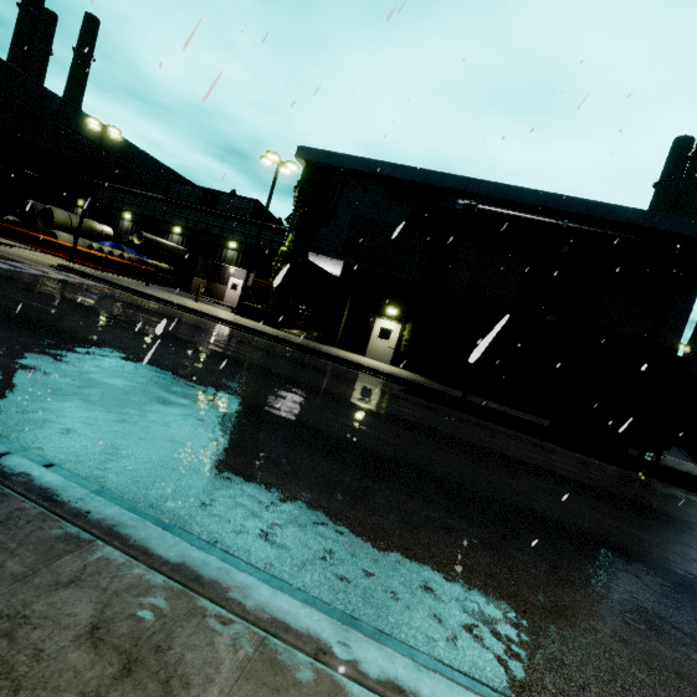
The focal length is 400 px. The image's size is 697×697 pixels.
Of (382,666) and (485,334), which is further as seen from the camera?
(485,334)

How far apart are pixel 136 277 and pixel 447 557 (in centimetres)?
3286

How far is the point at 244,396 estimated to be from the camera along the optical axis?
25.9 feet

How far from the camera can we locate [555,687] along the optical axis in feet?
9.39

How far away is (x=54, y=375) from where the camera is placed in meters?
5.88

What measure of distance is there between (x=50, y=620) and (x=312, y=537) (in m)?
2.22

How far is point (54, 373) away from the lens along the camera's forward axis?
5978mm

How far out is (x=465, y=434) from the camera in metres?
11.0

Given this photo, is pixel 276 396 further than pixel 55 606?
Yes

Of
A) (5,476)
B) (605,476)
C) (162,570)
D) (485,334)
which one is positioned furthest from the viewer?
(485,334)

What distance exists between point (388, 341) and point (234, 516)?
765 inches

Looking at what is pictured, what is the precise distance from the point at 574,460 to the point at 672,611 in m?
8.24

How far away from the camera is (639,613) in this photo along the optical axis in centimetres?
426

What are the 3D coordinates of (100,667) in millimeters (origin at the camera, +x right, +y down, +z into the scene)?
(-1112, 1429, 1772)

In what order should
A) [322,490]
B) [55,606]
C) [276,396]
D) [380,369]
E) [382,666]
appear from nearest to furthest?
[55,606], [382,666], [322,490], [276,396], [380,369]

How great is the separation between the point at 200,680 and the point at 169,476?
2.51m

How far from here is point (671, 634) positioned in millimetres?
4046

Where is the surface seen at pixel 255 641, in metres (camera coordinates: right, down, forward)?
(-0.51, 1.59, 2.15)

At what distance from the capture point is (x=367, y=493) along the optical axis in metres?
5.14

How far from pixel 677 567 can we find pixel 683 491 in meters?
8.75

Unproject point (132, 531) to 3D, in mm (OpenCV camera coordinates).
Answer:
(-1458, 1232, 2668)

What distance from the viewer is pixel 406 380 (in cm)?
1762
